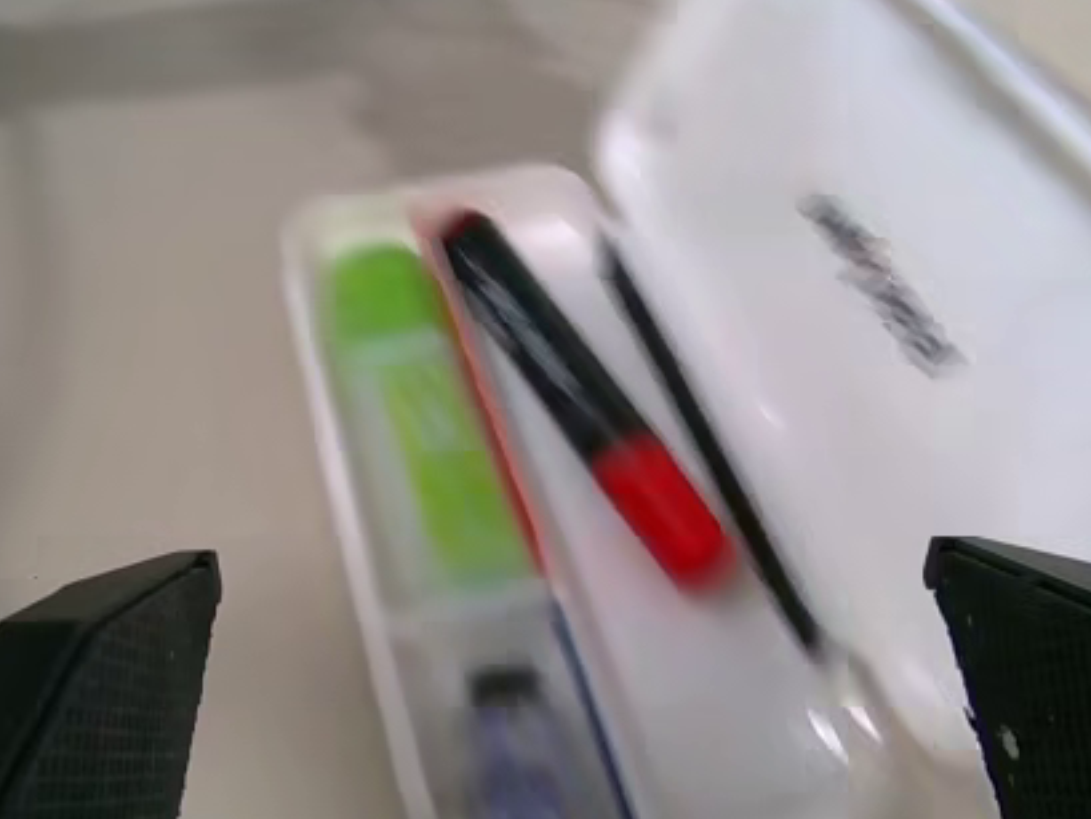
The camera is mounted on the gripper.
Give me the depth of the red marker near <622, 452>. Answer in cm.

25.4 cm

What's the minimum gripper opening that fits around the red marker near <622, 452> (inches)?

0.7 in

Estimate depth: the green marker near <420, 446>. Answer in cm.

25.5 cm

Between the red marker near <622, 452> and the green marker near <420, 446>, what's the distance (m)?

0.049 m

